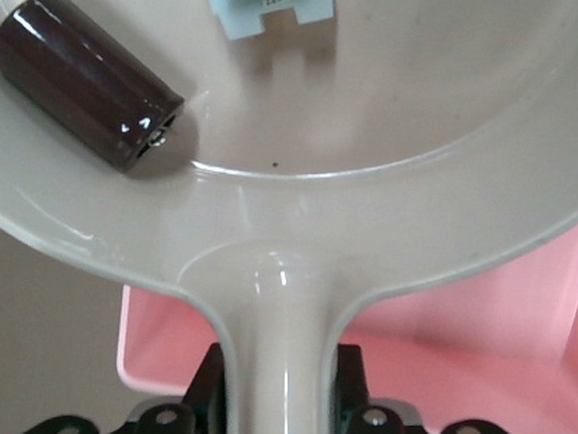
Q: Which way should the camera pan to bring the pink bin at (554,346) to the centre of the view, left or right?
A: Right.
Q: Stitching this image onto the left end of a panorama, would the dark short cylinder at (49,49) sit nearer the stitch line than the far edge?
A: No.
